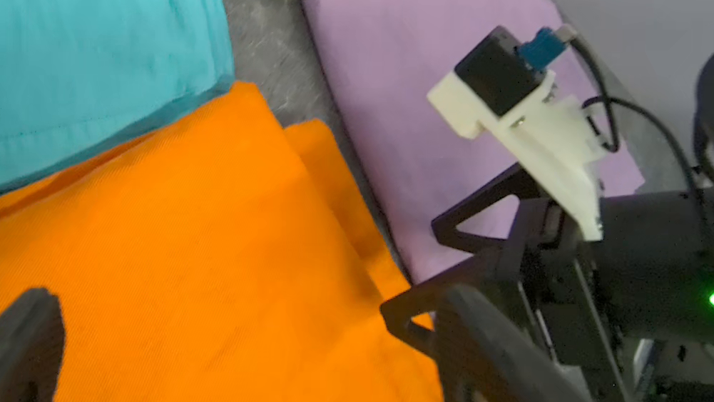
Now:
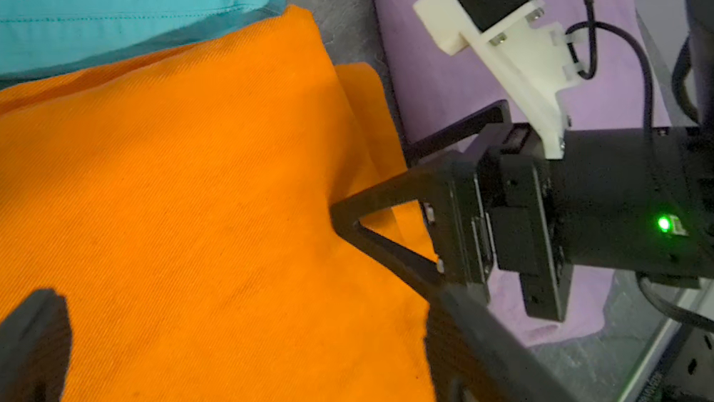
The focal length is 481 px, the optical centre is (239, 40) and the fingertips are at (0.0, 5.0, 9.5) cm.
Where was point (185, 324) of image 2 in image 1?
[174, 392]
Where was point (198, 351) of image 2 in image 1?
out of view
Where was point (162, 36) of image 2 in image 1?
[125, 129]
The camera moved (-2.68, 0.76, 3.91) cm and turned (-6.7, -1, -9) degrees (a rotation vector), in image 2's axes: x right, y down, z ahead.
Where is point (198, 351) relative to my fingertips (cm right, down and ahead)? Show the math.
Match in image 1: out of view, so can't triangulate
Estimated depth: about 21.6 cm
Right of the camera: about -1.8 cm
Down from the camera: about 13.1 cm
From the fingertips = (right, down, depth) - fingertips = (-1.8, 13.1, 21.6) - (0.0, 5.0, 9.5) = (-1.8, 8.1, 12.1) cm
Is that point where the fingertips would close? no
